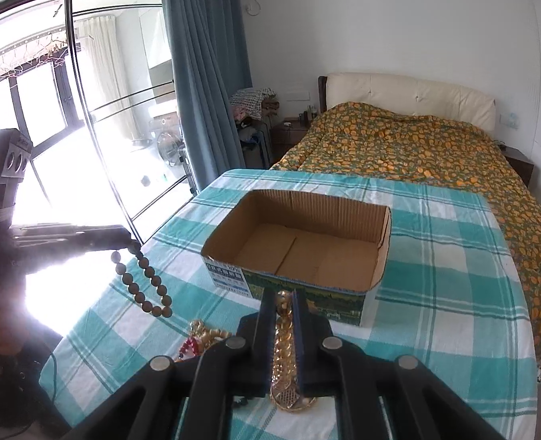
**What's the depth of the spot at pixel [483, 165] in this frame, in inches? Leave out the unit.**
48.0

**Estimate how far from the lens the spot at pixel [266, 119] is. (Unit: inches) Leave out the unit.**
93.2

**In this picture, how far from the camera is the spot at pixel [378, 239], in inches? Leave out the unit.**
17.8

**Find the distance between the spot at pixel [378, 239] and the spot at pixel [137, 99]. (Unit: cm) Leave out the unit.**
322.7

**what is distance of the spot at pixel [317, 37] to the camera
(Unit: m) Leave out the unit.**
1.875

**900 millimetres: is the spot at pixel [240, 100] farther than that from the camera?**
Yes.

